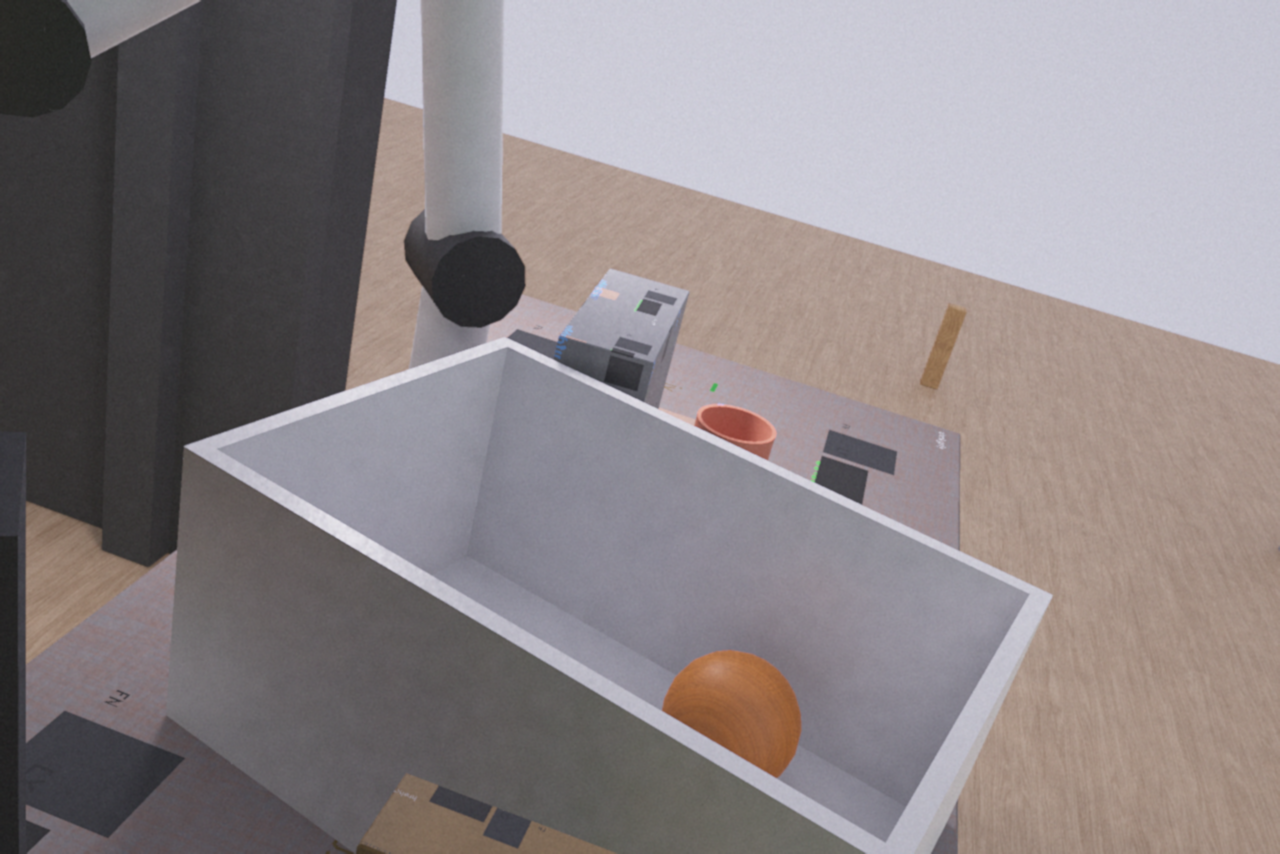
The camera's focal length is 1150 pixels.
Could you estimate how far the spot at pixel (852,288) is from the camera in centimetres?
I'd say 429 centimeters.
How much further from the camera does the spot at pixel (362,327) appear to be than the spot at pixel (361,13) in centimetres?
by 96 centimeters
Tell me the distance from the camera to the spot at pixel (860,494). Report lengths in centimetres.
I'd say 108 centimeters.
Give me the depth of the spot at pixel (117,509). Report lengths in centimetres.
I'd estimate 186 centimeters.
depth check: the spot at pixel (394,747) vs the spot at pixel (808,367), which is farther
That's the spot at pixel (808,367).
